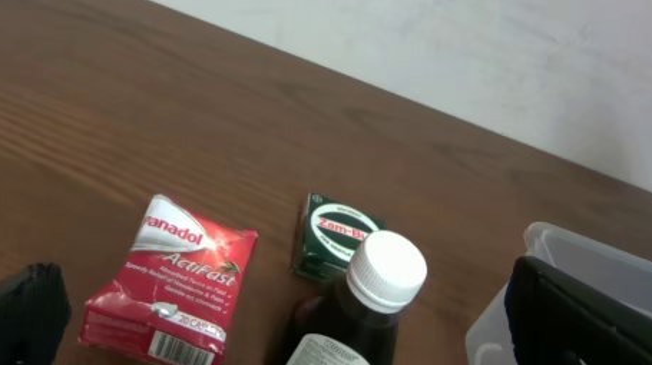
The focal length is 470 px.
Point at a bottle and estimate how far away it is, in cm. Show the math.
Location: (337, 342)
Edge pixels: (316, 296), (395, 340)
Span in pixels = √((395 - 316)² + (340 - 296)²) = 90 px
Actual span ≈ 4.0 cm
Distance from the camera = focal length × actual span / span in pixels = 470 × 4.0 / 90 = 20.9 cm
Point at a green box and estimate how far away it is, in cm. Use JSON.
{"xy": [334, 225], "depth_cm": 33.5}
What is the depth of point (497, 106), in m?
0.619
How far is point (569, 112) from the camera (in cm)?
60.7
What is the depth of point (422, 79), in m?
0.619
